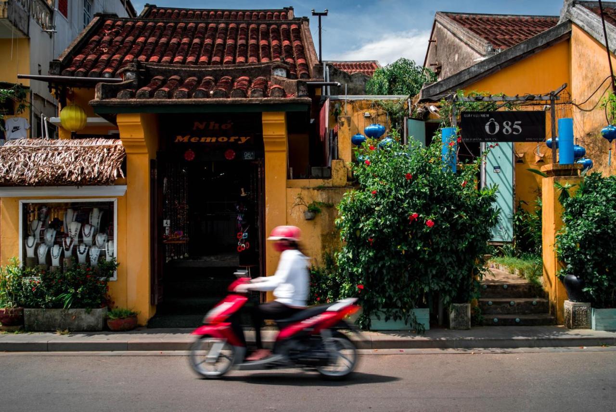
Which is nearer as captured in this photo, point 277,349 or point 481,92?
point 277,349

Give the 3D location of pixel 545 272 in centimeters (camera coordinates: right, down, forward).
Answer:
(442, 124, 945)

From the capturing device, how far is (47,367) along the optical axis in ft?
23.1

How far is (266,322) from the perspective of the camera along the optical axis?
9203 mm

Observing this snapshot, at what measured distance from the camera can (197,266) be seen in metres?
11.0

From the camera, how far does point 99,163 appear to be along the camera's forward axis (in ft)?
29.0

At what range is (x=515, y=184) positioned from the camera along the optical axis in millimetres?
12547

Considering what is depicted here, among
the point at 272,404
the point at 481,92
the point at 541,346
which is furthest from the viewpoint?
the point at 481,92

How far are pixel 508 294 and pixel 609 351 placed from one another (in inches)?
80.2

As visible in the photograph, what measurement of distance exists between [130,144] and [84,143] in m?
0.86

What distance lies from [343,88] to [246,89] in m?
7.43

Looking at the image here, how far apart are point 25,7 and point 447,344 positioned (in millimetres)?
12101

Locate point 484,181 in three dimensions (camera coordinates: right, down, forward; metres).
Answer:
(4.30, -0.60, 12.38)

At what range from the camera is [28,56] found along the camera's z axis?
12.3 m

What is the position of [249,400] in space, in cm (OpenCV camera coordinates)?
(-65, 212, 555)

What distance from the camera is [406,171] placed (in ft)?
28.1

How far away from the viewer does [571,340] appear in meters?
8.09

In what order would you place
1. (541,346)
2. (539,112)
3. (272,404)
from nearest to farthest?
(272,404) → (541,346) → (539,112)

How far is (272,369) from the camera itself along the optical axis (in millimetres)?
6520

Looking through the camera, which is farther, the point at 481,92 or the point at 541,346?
the point at 481,92

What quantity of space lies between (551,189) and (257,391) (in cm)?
646

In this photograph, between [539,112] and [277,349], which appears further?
[539,112]

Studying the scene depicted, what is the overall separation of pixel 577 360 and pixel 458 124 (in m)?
5.89
